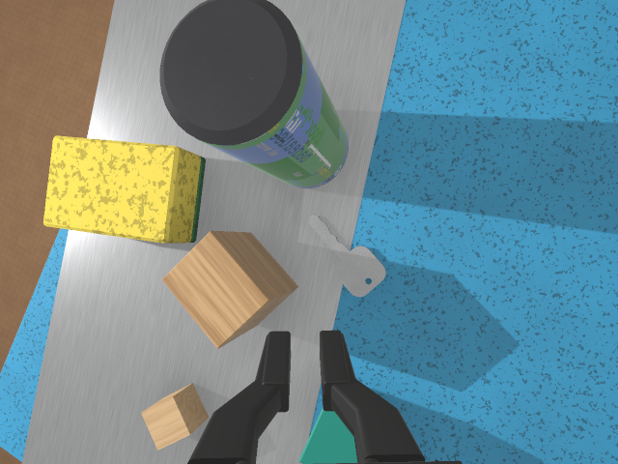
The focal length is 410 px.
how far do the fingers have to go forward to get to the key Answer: About 8.4 centimetres
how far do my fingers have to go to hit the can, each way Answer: 1.7 centimetres left, 10.4 centimetres up, 0.8 centimetres back
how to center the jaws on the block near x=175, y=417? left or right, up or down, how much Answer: 8.2 centimetres left, 9.1 centimetres down
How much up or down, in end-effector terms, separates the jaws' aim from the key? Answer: 0.1 centimetres up
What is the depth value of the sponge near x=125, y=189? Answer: About 25.6 centimetres
